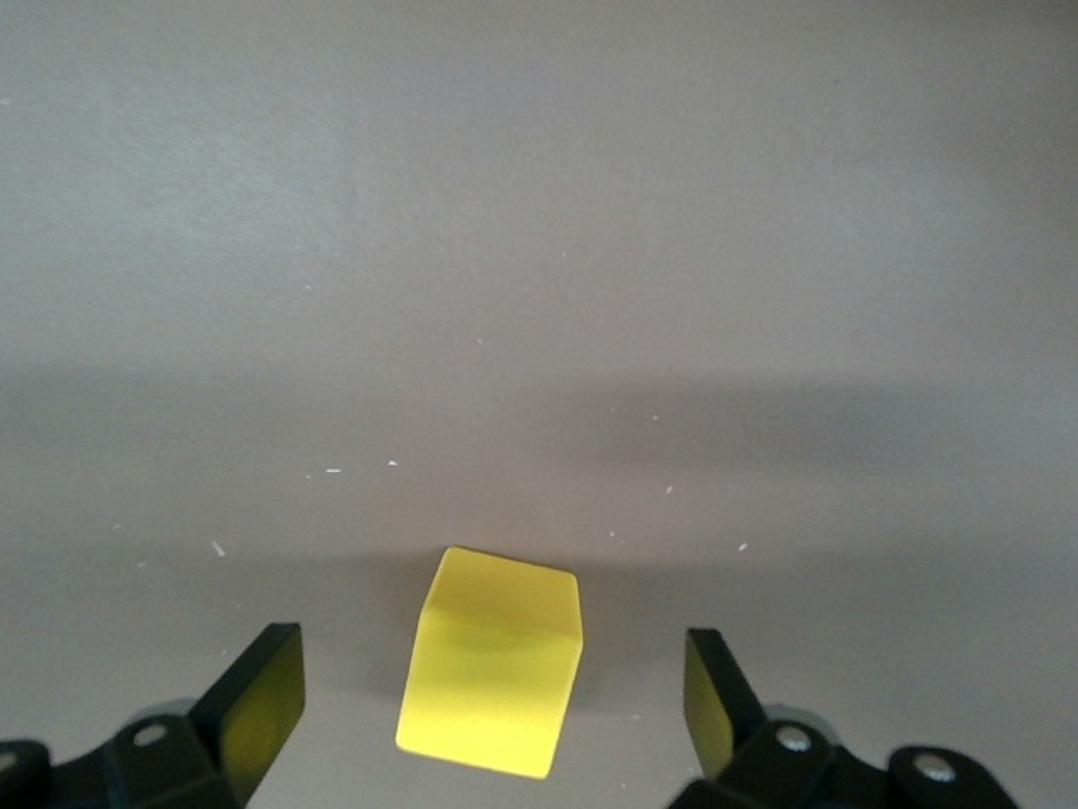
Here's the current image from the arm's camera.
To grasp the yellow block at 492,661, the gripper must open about 4.9 cm.
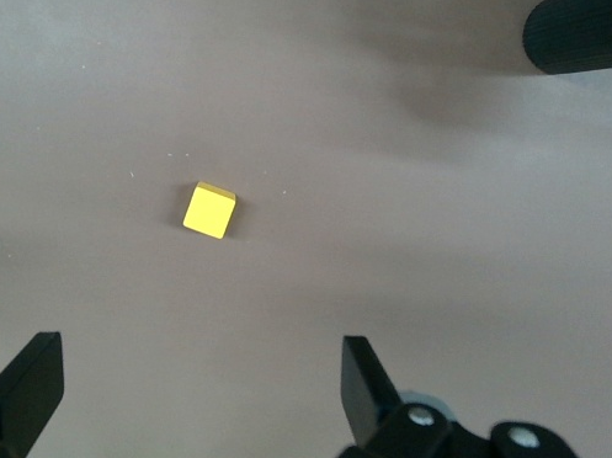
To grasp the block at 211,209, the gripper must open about 5.0 cm.
